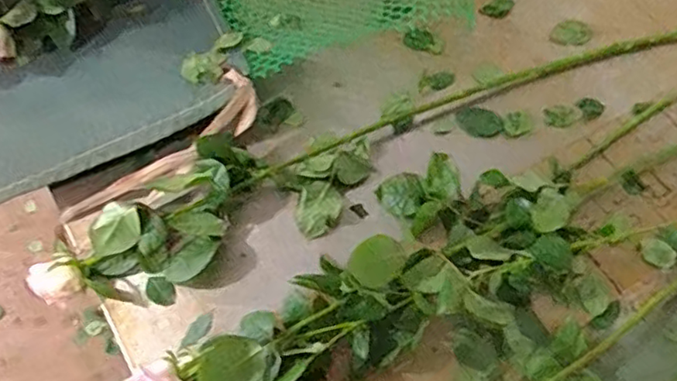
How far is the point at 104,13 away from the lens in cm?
75.5

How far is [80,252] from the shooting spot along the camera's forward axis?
25.21 inches

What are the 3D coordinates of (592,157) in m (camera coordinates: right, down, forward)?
(0.287, -0.037, 0.663)

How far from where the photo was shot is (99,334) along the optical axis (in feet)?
4.49

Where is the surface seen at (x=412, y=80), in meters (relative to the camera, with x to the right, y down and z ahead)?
(0.088, -0.129, 0.709)

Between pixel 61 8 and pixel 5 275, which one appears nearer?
pixel 61 8

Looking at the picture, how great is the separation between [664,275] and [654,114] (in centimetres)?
20.2

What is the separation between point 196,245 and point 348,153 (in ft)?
0.62

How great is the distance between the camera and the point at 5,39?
0.71 metres

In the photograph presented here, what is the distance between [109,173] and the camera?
67.9cm

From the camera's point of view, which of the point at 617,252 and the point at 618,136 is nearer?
the point at 617,252

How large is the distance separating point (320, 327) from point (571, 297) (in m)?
0.25

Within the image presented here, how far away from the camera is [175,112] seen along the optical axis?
2.188 feet

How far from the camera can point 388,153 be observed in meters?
0.69

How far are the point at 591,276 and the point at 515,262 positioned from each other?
0.280 feet

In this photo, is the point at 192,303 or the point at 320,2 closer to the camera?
the point at 192,303

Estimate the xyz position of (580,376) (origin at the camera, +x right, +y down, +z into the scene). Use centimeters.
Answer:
(21.9, 16.8, 52.6)

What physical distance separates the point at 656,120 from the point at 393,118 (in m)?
0.30

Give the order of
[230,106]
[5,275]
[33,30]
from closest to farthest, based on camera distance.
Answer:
1. [230,106]
2. [33,30]
3. [5,275]

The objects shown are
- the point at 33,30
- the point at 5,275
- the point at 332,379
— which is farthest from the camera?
the point at 5,275

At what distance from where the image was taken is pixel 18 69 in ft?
2.43

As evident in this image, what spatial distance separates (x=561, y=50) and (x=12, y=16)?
0.65m

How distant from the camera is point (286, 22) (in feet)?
2.37
